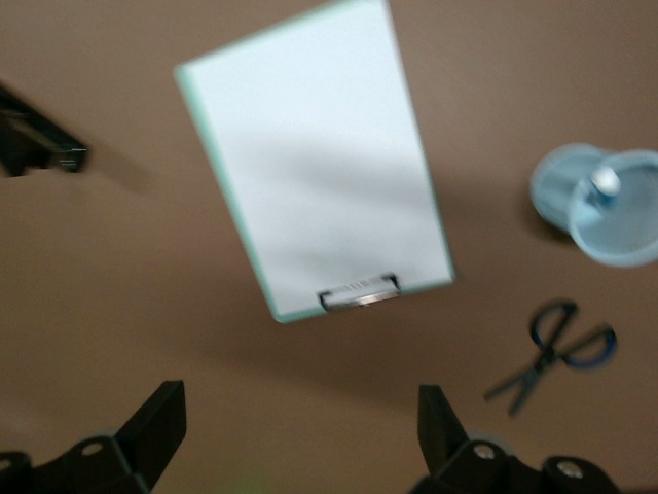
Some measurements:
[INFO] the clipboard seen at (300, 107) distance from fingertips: 32.6 cm
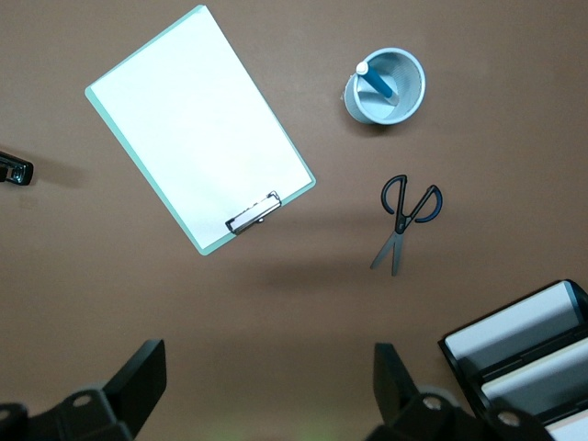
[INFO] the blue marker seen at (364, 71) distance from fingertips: 35.5 cm
